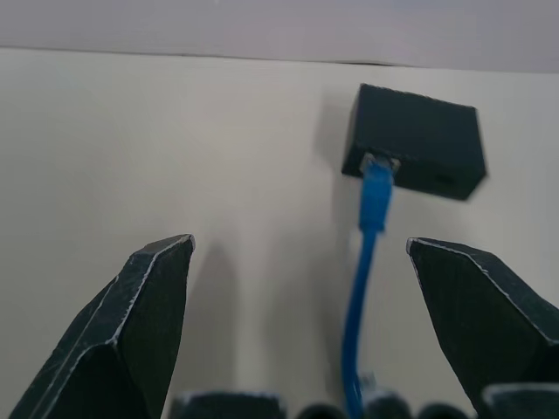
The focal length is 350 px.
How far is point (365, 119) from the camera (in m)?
0.14
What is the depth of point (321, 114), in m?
0.17
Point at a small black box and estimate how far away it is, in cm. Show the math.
Position in the image: (431, 169)
Edge pixels: (349, 127), (483, 157)
Size in the image = sqrt((483 - 349)^2 + (157 - 127)^2) = 137 px
Physical size: about 5.6 cm
Distance = focal length * physical size / size in the image = 350 * 5.6 / 137 = 14.3 cm
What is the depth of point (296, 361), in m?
0.10
